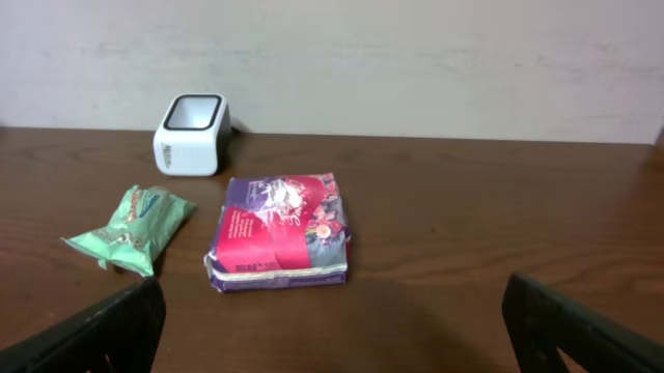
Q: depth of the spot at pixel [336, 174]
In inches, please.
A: approximately 19.3 inches
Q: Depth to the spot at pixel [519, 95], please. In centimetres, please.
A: approximately 56.7 centimetres
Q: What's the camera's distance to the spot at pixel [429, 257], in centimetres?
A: approximately 34.5 centimetres
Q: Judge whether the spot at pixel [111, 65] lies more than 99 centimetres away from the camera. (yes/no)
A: no
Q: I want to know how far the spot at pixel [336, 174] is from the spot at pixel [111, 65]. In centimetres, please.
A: approximately 42.0 centimetres
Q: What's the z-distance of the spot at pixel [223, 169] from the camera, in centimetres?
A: approximately 50.1 centimetres
